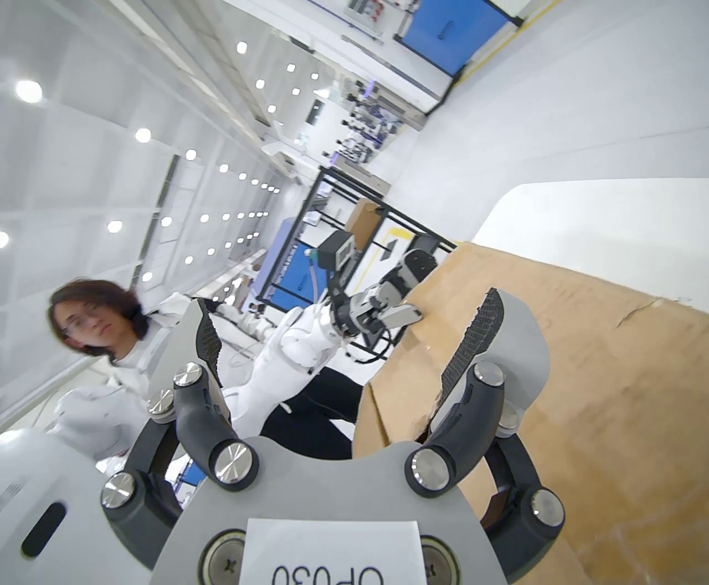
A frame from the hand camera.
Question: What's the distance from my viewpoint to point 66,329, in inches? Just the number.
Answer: 28.3

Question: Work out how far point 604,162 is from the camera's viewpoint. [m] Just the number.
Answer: 0.982

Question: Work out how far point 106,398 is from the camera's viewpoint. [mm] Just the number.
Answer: 498

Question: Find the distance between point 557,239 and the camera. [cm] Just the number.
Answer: 37.7

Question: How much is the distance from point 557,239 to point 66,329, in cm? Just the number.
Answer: 116.5

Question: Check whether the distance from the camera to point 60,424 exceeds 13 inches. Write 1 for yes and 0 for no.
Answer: 1

